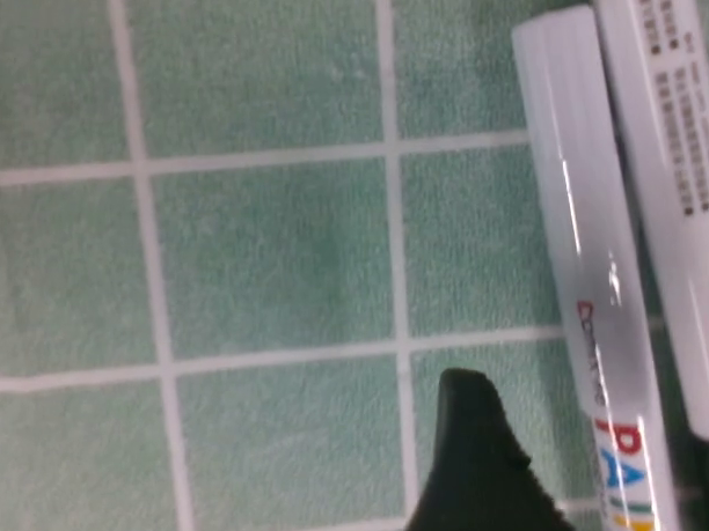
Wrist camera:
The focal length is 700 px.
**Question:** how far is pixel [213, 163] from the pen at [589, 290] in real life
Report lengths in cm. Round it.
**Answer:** Approximately 7 centimeters

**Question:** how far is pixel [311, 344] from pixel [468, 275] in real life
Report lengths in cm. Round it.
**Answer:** Approximately 3 centimeters

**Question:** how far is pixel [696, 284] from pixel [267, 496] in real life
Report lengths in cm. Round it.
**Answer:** Approximately 9 centimeters

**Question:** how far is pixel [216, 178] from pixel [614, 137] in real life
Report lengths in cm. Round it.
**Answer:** Approximately 7 centimeters

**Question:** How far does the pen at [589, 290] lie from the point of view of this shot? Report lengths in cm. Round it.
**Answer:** Approximately 13 centimeters

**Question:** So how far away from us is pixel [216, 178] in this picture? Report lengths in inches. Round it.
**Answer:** Approximately 5 inches

